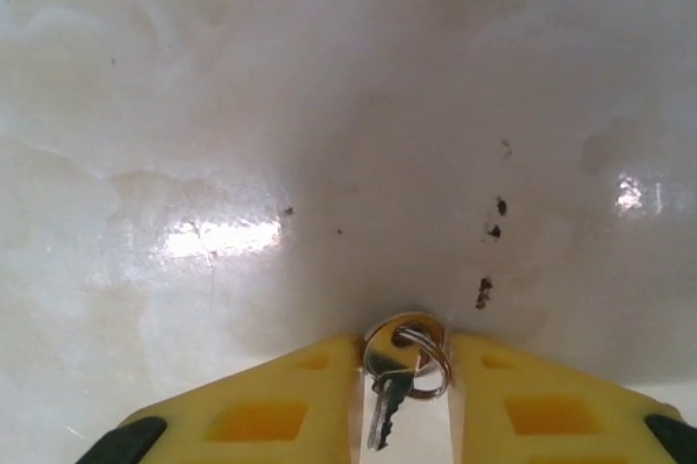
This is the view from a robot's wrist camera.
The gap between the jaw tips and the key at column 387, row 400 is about 0.7 cm.
